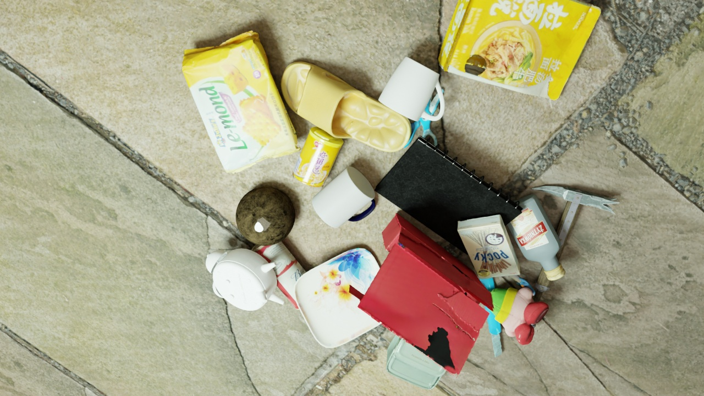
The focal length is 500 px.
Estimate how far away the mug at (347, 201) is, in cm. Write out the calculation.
Edges: (322, 220), (368, 181)
True size across the view ≈ 12.0 cm
Apparent size = √((368 − 322)² + (220 − 181)²) = 60 px
Depth = focal length × true size ÷ apparent size = 500 × 12.0 ÷ 60 = 100.0 cm
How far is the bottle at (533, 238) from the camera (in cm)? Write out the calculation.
Edges: (520, 201), (561, 277)
True size across the view ≈ 16.4 cm
Apparent size = √((561 − 520)² + (277 − 201)²) = 86 px
Depth = focal length × true size ÷ apparent size = 500 × 16.4 ÷ 86 = 95.3 cm
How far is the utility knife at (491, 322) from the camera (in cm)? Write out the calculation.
Edges: (486, 278), (500, 355)
True size across the view ≈ 16.4 cm
Apparent size = √((500 − 486)² + (355 − 278)²) = 78 px
Depth = focal length × true size ÷ apparent size = 500 × 16.4 ÷ 78 = 105.1 cm
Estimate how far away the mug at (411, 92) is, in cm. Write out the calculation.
Edges: (387, 82), (444, 112)
True size across the view ≈ 11.3 cm
Apparent size = √((444 − 387)² + (112 − 82)²) = 64 px
Depth = focal length × true size ÷ apparent size = 500 × 11.3 ÷ 64 = 88.3 cm
